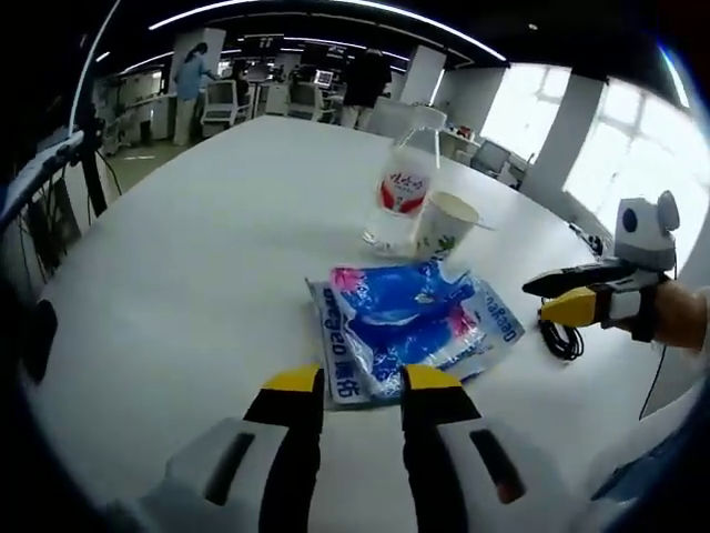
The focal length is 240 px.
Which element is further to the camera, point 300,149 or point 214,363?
point 300,149

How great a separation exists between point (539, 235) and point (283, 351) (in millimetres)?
750

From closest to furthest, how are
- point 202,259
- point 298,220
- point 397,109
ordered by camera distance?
point 202,259
point 298,220
point 397,109

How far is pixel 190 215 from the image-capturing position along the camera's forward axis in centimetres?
24.4

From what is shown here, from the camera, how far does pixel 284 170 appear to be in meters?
0.399

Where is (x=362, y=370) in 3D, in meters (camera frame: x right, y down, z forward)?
(0.000, 0.067, 0.138)

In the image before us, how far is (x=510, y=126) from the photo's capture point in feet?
9.107

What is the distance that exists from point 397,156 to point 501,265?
274mm

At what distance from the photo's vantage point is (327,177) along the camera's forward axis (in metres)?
0.417

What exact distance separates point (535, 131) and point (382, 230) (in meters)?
3.682

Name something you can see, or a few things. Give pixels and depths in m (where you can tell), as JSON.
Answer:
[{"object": "clear bottle", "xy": [402, 189]}, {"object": "white paper cup", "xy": [445, 225], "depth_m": 0.243}, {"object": "white table", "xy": [166, 278], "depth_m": 0.172}, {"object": "black cable", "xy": [563, 339]}]

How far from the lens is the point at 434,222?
0.250 meters

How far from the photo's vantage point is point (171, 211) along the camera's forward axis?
0.240 metres

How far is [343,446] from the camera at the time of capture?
0.401 feet

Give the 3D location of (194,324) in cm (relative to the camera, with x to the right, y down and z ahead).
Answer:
(-13.9, 5.1, 15.3)

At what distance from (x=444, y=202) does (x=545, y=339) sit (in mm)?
244

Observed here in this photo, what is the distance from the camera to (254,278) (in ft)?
0.682

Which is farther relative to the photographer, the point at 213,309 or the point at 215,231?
the point at 215,231
